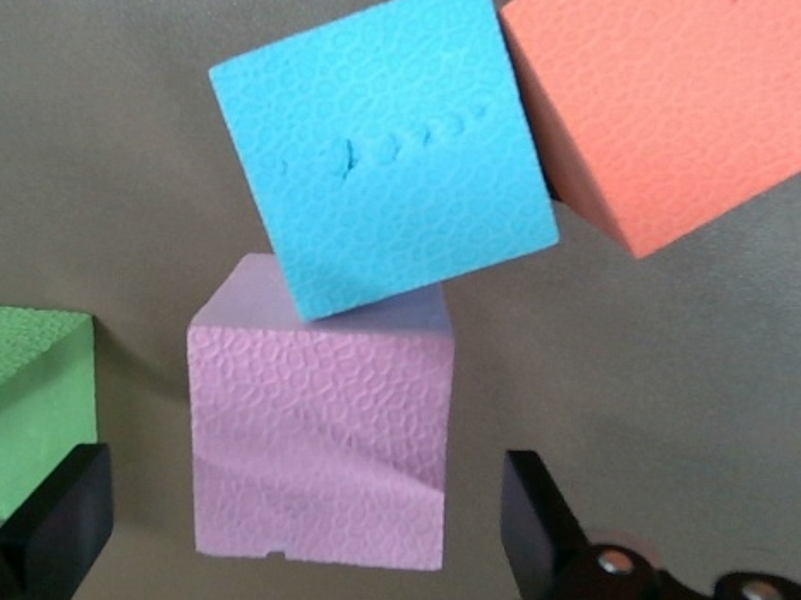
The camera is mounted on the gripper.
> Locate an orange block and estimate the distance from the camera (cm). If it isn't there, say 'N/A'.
(705, 71), 13.0 centimeters
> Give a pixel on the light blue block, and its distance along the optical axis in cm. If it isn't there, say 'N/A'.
(388, 148), 13.9 centimeters
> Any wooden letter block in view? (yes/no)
no
